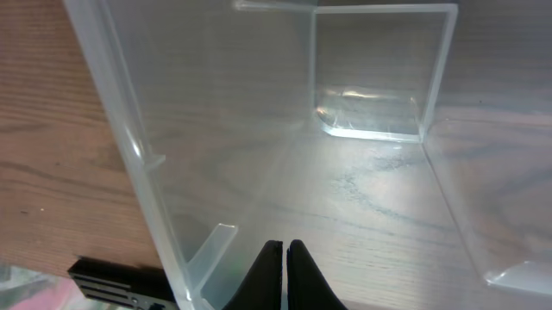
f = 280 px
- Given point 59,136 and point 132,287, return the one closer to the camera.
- It's point 59,136.
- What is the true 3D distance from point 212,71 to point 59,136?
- It's about 181mm.
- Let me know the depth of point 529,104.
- 148mm.
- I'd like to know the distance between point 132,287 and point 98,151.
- The distance is about 194mm.
